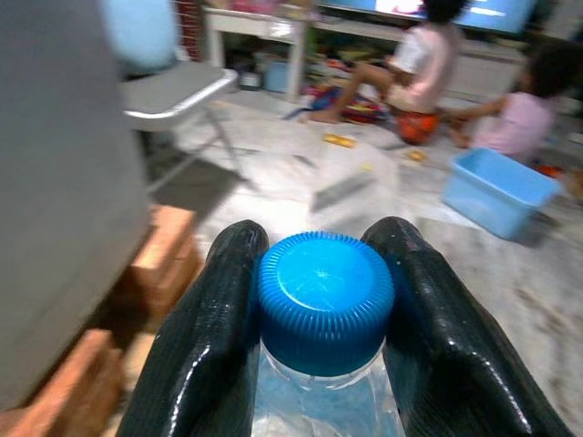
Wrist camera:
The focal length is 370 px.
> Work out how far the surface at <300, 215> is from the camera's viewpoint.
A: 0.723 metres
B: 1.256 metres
B
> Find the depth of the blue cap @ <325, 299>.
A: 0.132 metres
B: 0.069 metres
B
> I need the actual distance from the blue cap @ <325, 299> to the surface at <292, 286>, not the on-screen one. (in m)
0.007 metres
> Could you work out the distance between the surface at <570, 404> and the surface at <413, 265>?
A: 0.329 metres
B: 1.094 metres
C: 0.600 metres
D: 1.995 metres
B
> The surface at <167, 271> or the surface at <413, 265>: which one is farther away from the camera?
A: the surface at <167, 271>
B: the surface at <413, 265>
A
